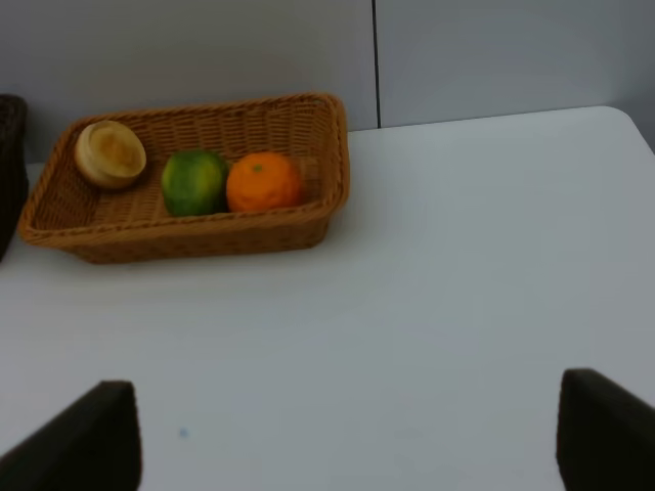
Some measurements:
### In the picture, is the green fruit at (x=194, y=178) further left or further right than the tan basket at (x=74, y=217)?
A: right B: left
A

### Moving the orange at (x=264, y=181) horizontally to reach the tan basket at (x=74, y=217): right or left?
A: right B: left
B

